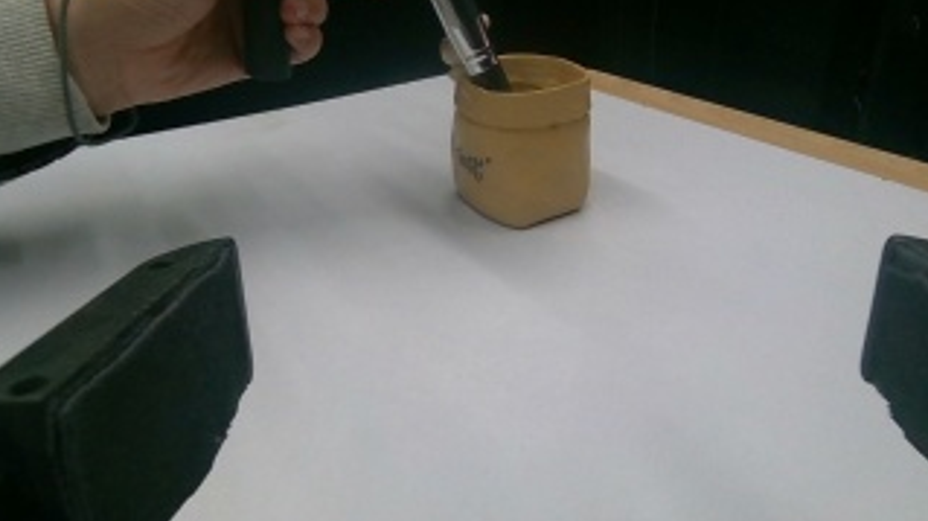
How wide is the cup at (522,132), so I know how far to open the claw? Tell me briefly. 7.5 cm or so.
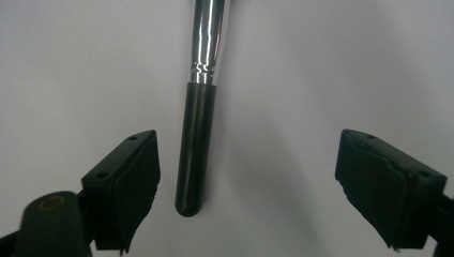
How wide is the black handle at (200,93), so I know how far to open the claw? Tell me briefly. 1.6 cm or so.
